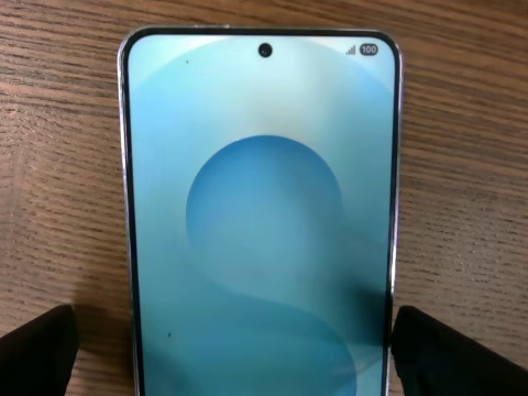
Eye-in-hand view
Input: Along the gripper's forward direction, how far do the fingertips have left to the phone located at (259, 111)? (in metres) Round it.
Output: 0.02 metres
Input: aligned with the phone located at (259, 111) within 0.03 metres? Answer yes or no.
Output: No
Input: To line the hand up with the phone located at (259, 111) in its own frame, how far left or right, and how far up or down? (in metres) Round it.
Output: 0.01 metres to the right; 0.05 metres up
